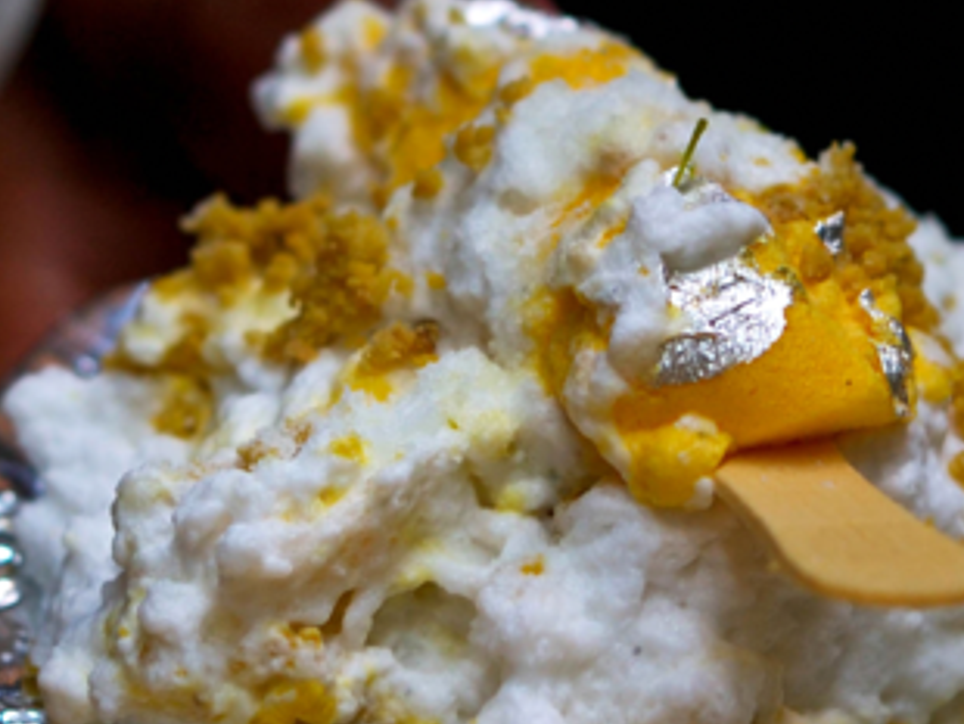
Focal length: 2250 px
How far away from the viewer does the yellow topping piece at (775, 386) sit (cm)? Just the number. Answer: 23.4
How far do you reckon the yellow topping piece at (775, 386) is from the white frothy dessert at (548, 514) (cm)? Just the number. Answer: 3.1
